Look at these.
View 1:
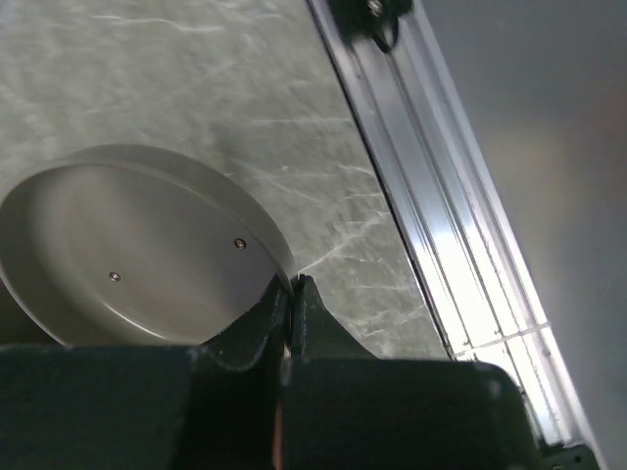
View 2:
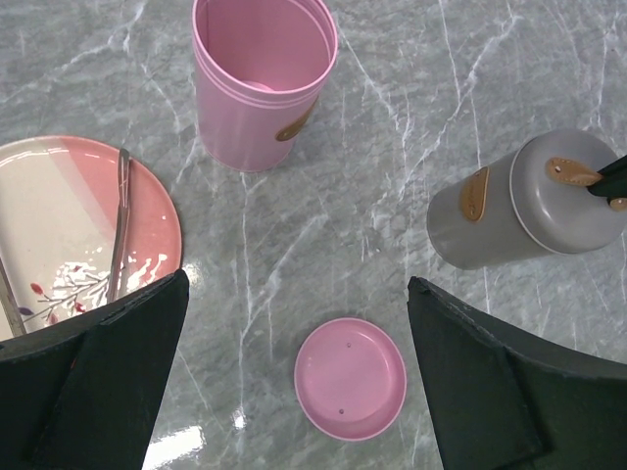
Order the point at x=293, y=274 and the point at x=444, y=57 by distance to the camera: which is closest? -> point at x=293, y=274
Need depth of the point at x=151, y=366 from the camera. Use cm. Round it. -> 12
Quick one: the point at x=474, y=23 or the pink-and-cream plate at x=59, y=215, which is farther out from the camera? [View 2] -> point at x=474, y=23
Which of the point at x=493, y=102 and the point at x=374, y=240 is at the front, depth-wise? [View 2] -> point at x=374, y=240
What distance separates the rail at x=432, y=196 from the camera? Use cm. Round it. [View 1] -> 35
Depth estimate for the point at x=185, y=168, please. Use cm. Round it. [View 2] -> 39
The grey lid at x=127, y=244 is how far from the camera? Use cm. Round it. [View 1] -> 16
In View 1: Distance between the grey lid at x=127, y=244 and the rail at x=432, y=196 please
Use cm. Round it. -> 27
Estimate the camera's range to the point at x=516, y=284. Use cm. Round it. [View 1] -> 34
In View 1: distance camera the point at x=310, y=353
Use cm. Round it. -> 8
